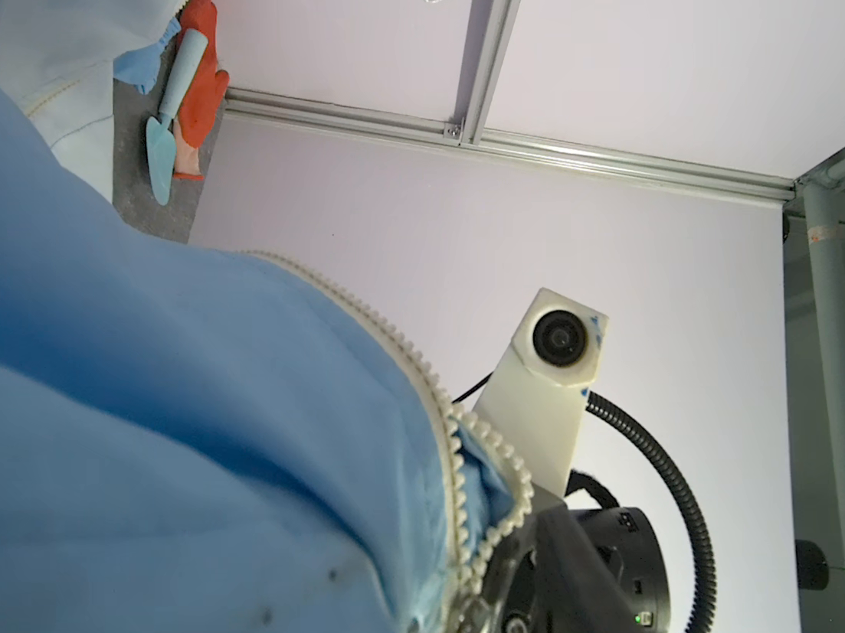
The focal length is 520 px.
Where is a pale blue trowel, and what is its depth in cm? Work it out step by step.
Position in the image: (191, 44)
Endpoints: (151, 186), (190, 29)
Size in the image = √((190 − 151)² + (186 − 29)²) = 162 px
Real size ≈ 17.9 cm
Distance = focal length × real size / size in the image = 520 × 17.9 / 162 = 57.5 cm
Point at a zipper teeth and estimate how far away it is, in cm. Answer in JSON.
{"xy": [324, 284], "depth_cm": 11.3}
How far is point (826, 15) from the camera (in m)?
0.561
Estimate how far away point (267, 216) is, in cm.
80.1
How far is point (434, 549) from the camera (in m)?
0.083
